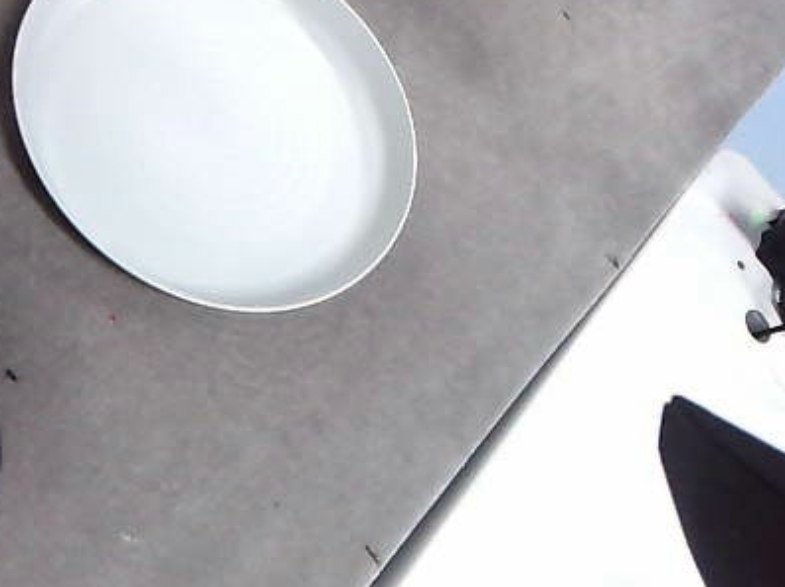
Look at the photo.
- Is the plate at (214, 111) less than 15 centimetres from the gripper's fingertips? Answer yes or no.
- no
